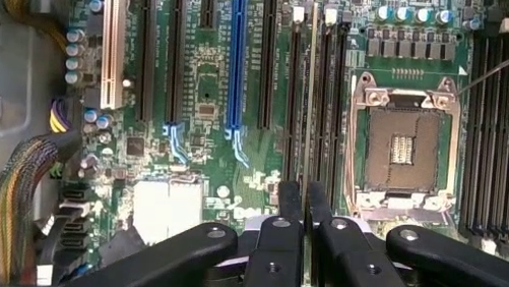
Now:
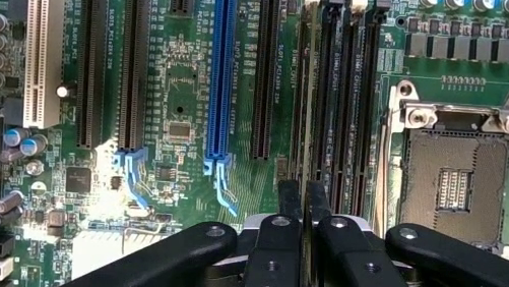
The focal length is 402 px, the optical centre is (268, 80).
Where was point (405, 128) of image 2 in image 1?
[366, 106]
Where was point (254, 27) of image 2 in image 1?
[258, 36]
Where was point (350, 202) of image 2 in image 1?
[328, 159]
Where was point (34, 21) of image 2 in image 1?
[107, 35]
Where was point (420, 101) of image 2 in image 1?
[376, 86]
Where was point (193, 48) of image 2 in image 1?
[216, 51]
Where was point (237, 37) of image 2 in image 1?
[246, 43]
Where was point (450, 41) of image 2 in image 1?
[396, 44]
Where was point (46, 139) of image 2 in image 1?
[112, 118]
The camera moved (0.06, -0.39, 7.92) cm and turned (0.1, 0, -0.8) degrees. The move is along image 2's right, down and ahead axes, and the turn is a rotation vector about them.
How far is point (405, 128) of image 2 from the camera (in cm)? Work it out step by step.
In image 1: (366, 106)
Lens distortion: small
With the camera's turn undone = (366, 106) rotated by (-0.1, 0, 0.8) degrees = (366, 108)
Disparity in x = 366 - 405 = -39 px
Pixels from centre = 366 - 268 = 98 px
Depth = (focal length × move right - pixels from centre × move ahead) / disparity = (402 × 0.06 - 98 × 7.92) / (-39) = (24.12 - 776.16) / (-39) = -752.04 / (-39) = 19.3 cm
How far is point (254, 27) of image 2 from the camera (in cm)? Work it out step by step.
In image 1: (258, 36)
Lens distortion: small
With the camera's turn undone = (258, 36) rotated by (-0.1, 0, 0.8) degrees = (259, 37)
Disparity in y = 37 - 27 = 10 px
Pixels from centre = 37 - 80 = -43 px
Depth = (focal length × move down - pixels from centre × move ahead) / disparity = (402 × (-0.39) - (-43) × 7.92) / 10 = (-156.78 - (-340.56)) / 10 = 183.78 / 10 = 18.4 cm
